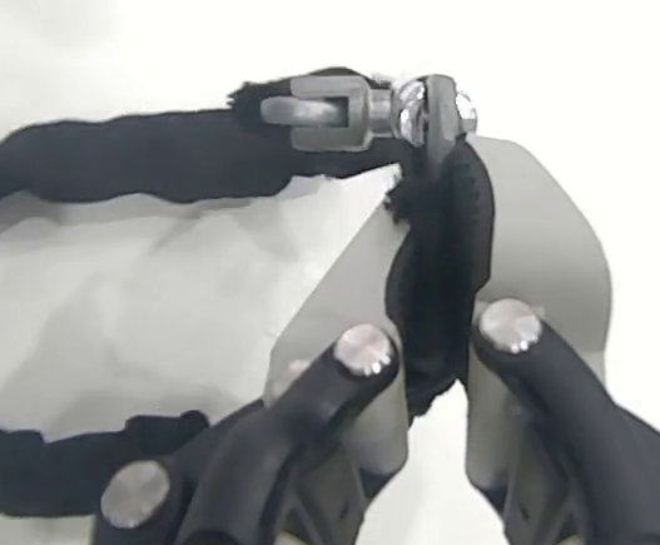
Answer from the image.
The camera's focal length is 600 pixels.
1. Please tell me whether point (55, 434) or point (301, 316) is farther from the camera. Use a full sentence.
Ranking point (55, 434) and point (301, 316) by depth, the farther comes out as point (55, 434).
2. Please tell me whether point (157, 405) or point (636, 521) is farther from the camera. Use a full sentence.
Ranking point (157, 405) and point (636, 521) by depth, the farther comes out as point (157, 405).
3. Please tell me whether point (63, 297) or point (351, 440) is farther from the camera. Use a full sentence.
Ranking point (63, 297) and point (351, 440) by depth, the farther comes out as point (63, 297).
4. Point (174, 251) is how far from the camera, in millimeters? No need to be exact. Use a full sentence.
The image puts point (174, 251) at a depth of 213 mm.
